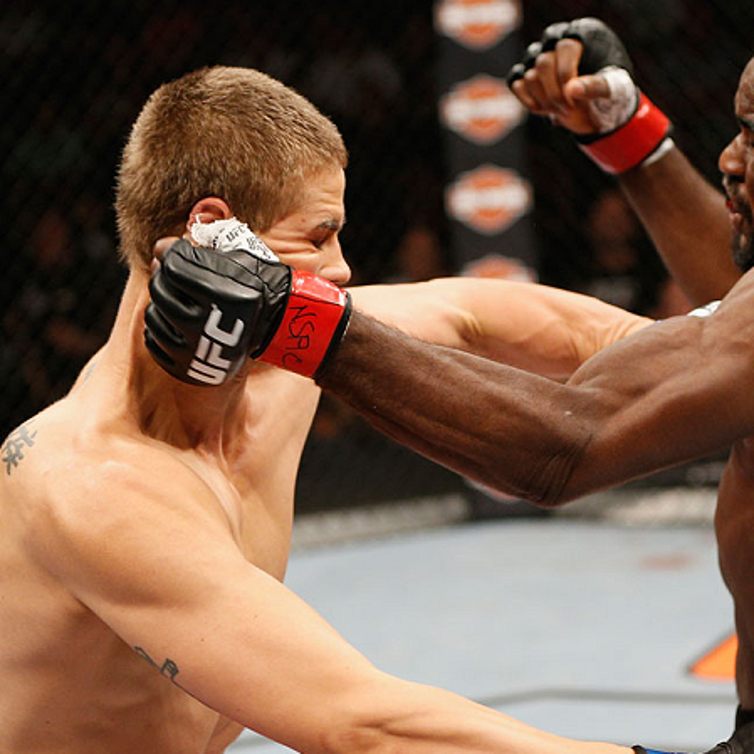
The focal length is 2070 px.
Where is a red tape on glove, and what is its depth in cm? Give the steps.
Pixel: (308, 324)
Opposite edges: (287, 370), (328, 282)
Size in the image = √((328 − 287)² + (370 − 282)²) = 97 px
Physical size ≈ 9.4 cm
Depth = focal length × physical size / size in the image = 2070 × 9.4 / 97 = 200.6 cm
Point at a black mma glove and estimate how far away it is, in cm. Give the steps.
Pixel: (239, 314)
Opposite edges: (146, 309), (348, 321)
Size in the image = √((348 − 146)² + (321 − 309)²) = 202 px
Physical size ≈ 19.2 cm
Depth = focal length × physical size / size in the image = 2070 × 19.2 / 202 = 196.8 cm
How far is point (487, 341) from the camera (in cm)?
261.5
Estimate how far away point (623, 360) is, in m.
2.114
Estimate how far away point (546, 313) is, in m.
2.636
